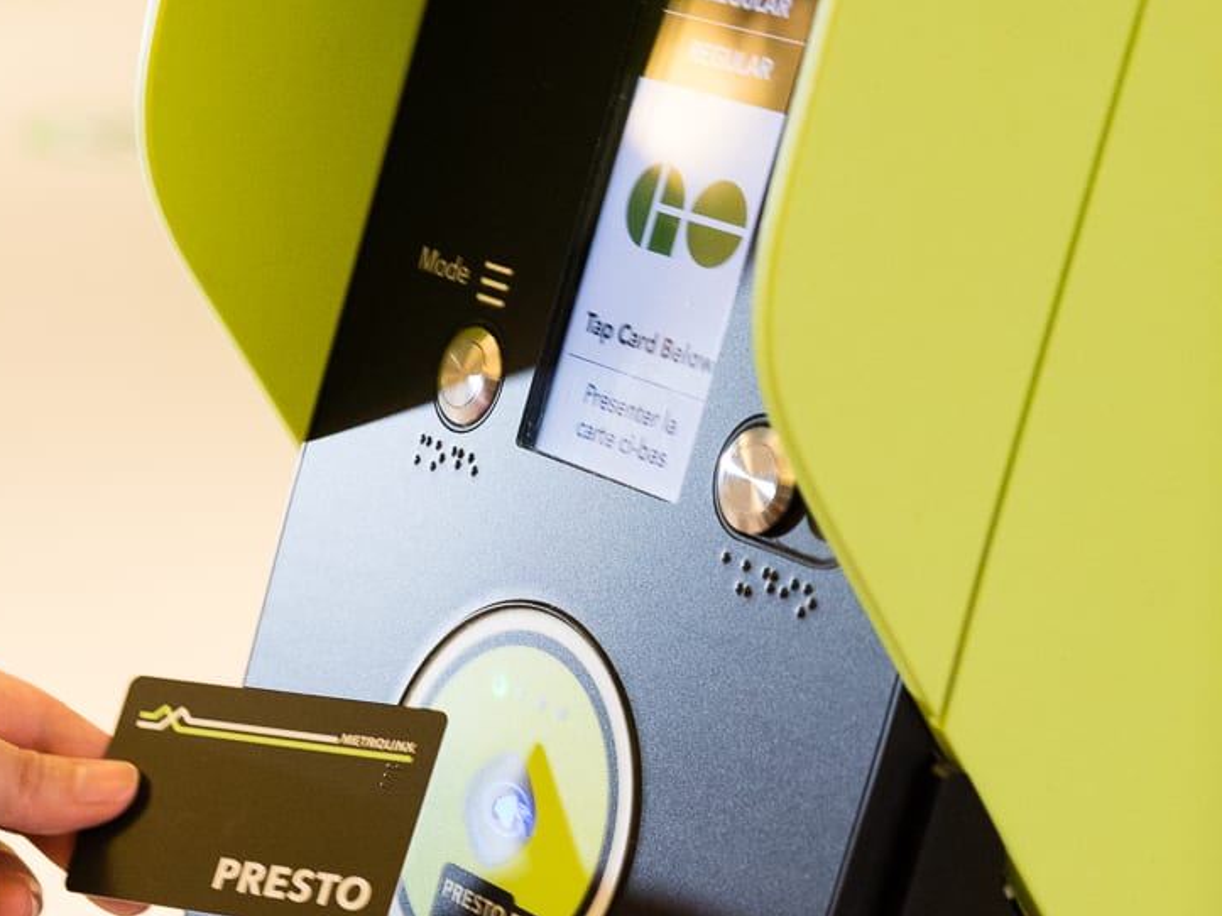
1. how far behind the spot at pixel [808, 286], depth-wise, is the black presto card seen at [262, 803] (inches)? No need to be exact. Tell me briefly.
Approximately 6 inches.
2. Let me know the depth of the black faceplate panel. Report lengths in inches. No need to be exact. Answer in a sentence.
The depth is 43 inches.
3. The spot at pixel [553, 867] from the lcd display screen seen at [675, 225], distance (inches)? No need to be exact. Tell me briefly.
About 6 inches.
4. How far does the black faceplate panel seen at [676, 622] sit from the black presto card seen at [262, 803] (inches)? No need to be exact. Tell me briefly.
Just about 4 inches.
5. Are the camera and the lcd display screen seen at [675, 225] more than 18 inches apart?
Yes.
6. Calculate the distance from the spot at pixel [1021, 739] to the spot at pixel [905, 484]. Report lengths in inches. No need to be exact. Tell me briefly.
Roughly 3 inches in a straight line.
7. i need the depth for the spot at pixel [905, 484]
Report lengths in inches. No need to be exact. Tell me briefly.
39 inches from the camera.
